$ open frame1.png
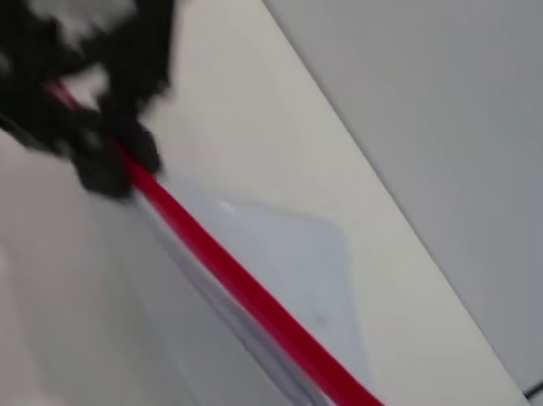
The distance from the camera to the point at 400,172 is 0.503 m.
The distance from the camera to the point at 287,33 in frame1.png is 0.565 m.
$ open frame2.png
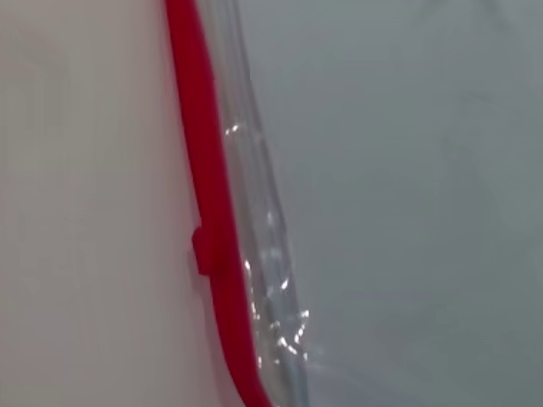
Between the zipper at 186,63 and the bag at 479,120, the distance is 0.092 m.
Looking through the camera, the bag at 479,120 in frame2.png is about 0.262 m away.
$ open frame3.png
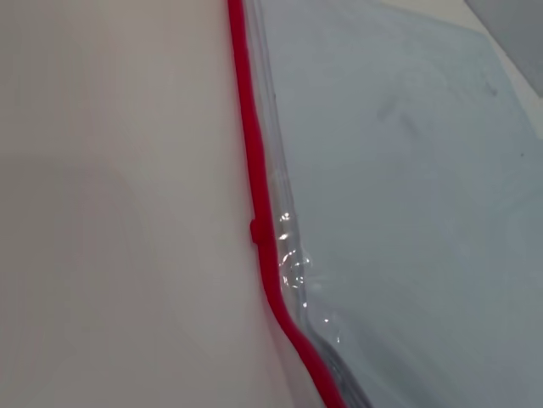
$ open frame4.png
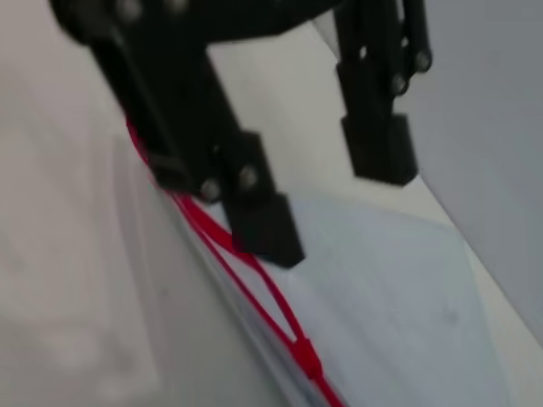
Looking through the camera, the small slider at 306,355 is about 0.367 m away.
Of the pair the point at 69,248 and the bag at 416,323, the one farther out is the bag at 416,323.
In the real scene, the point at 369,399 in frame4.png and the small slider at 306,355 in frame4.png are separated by 0.036 m, point to point.
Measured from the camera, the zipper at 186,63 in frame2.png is 0.230 m away.
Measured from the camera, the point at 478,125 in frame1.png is 0.454 m away.
